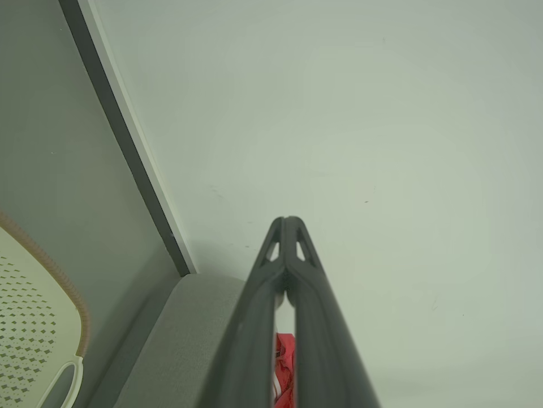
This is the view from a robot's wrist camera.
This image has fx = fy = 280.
**the depth at the surface at [72, 17]?**
Looking through the camera, the surface at [72, 17] is about 500 millimetres away.

**please estimate depth for the surface at [319, 42]**
From where the picture was taken, the surface at [319, 42] is about 498 millimetres away.

**How far does the surface at [386, 236] lie from the point of view of this shot?**
The distance between the lens and the surface at [386, 236] is 690 millimetres.

